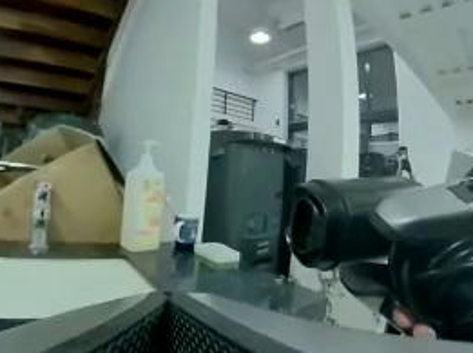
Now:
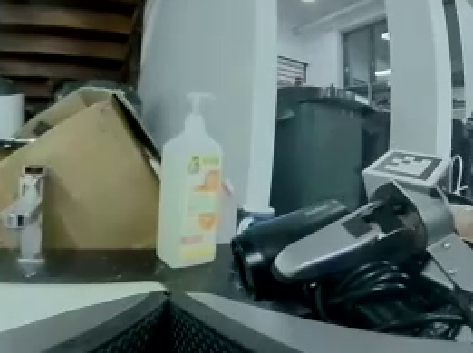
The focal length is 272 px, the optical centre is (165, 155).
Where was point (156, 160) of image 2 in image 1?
[122, 184]
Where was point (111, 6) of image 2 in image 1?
[81, 48]
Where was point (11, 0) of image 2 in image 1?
out of view
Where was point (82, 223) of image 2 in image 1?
[70, 223]
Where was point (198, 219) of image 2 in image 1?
[148, 221]
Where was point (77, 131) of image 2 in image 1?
[71, 162]
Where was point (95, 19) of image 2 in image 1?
[65, 57]
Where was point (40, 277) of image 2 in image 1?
[51, 257]
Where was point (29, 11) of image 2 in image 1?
[7, 45]
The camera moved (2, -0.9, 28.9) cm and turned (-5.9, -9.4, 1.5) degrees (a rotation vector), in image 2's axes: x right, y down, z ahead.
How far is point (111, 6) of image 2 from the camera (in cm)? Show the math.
Same point in image 1: (81, 48)
Lens distortion: too large to triangulate
Depth by eye ≈ 192.2 cm
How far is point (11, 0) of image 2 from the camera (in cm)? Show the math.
Same point in image 1: out of view, so can't triangulate
Depth by eye ≈ 174.6 cm
